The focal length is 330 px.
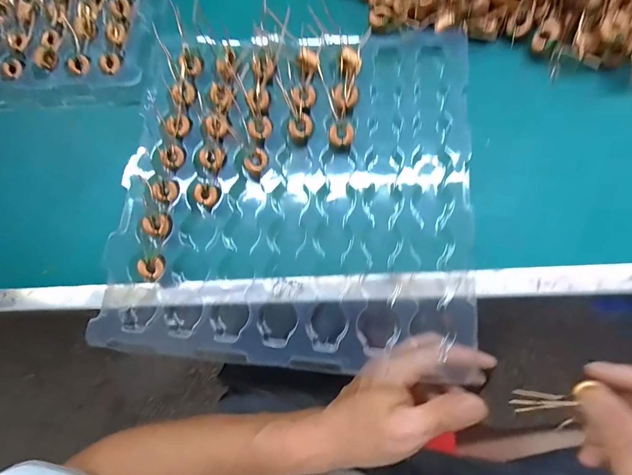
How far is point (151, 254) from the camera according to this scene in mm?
272

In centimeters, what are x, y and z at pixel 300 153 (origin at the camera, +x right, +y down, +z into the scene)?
(-1.4, -7.5, 29.9)

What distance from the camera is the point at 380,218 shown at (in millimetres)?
273

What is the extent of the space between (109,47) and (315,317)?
0.337 m

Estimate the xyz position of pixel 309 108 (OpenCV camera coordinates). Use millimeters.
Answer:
(-5, -113, 292)

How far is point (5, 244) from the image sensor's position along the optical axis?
0.566 meters

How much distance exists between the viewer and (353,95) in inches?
11.50

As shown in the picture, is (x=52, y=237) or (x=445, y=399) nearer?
(x=445, y=399)

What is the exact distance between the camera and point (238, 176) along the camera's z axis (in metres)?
0.288

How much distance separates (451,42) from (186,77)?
242mm

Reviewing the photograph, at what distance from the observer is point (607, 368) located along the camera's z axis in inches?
8.22

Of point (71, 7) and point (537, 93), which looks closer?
point (537, 93)

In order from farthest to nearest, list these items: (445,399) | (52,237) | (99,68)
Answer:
(52,237)
(99,68)
(445,399)

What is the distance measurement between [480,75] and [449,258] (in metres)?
0.176

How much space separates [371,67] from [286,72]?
0.076 metres

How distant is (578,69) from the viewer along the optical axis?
28.7cm

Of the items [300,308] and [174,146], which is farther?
[174,146]

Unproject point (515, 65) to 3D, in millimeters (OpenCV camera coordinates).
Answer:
(178, -154, 298)

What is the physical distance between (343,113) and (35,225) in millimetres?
631

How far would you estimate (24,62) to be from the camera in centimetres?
35.5

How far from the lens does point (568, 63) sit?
0.289 meters

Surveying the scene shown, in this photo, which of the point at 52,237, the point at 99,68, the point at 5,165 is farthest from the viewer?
the point at 52,237

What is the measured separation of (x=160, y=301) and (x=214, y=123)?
159 mm
